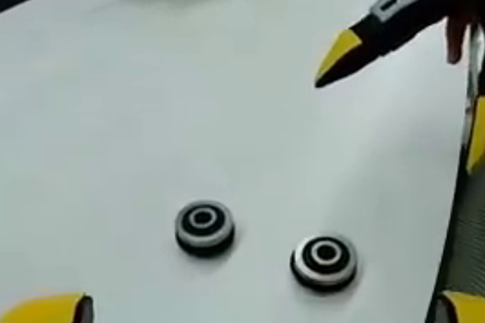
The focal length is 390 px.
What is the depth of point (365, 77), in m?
0.47
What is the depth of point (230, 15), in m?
0.69
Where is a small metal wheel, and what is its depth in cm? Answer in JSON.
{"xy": [206, 230], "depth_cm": 25.5}
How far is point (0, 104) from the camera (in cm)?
44.0
